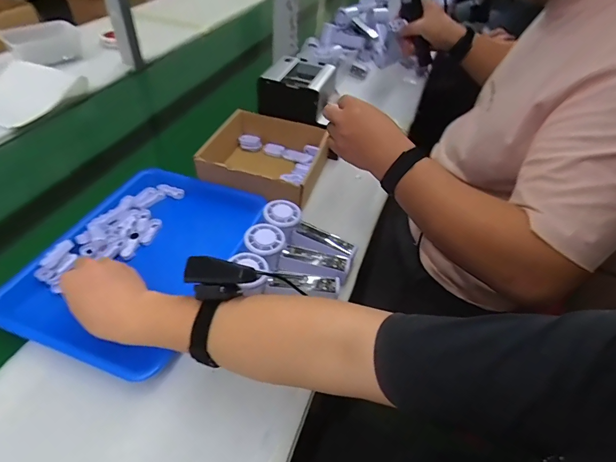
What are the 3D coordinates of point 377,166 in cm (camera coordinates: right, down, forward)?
(9.8, -9.1, 51.0)

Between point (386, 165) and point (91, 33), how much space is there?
1.05 meters

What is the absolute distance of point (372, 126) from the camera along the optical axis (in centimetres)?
48.9

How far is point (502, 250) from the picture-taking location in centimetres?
42.8

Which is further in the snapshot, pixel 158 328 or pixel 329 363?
pixel 158 328

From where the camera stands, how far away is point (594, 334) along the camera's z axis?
22.2 centimetres

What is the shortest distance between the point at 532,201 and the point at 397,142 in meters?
0.17

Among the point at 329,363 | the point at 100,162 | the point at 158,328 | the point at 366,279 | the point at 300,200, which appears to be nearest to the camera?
the point at 329,363

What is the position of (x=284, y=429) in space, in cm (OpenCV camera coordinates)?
(-2.6, 21.5, 39.3)

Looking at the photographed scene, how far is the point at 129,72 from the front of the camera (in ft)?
3.31

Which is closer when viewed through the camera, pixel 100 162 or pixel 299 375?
pixel 299 375

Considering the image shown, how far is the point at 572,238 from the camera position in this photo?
0.38 meters

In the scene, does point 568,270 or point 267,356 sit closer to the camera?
point 267,356

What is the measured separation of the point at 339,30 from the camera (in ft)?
3.84

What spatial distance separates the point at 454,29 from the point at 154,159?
3.120ft

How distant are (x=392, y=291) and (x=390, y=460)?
11.96 inches

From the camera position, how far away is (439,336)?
284 mm

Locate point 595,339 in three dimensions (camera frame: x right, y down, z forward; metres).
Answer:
(0.175, 0.066, 0.221)

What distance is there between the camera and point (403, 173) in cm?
48.4

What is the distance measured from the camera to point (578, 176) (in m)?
0.38

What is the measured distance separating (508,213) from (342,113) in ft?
0.83

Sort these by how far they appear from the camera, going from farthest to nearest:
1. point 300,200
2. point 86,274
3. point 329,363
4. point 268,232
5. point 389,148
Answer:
point 300,200 → point 268,232 → point 389,148 → point 86,274 → point 329,363

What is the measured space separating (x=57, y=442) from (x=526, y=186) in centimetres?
56.9
